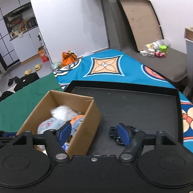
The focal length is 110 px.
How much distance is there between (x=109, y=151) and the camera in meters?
0.25

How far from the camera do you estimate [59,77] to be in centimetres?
53.4

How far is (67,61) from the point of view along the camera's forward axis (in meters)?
1.29

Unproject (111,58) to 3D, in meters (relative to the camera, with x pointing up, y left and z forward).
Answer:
(0.197, -0.079, 0.555)

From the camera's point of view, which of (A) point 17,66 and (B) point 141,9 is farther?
(A) point 17,66

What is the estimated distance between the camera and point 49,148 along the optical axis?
2.43 inches

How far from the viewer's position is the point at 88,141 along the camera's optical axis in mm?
229

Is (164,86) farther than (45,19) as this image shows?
No

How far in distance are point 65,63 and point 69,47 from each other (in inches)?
10.48

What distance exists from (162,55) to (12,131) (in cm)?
88.6

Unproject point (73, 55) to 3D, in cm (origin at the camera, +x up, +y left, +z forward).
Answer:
(50.8, 28.2, 129.4)

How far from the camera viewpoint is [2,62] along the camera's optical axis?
2.15 meters

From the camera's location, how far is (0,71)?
2173 mm

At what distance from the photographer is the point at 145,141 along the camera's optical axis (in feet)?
0.27

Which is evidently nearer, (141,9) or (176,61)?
(176,61)

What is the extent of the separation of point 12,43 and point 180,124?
2.87 metres

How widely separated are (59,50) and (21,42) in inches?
55.70
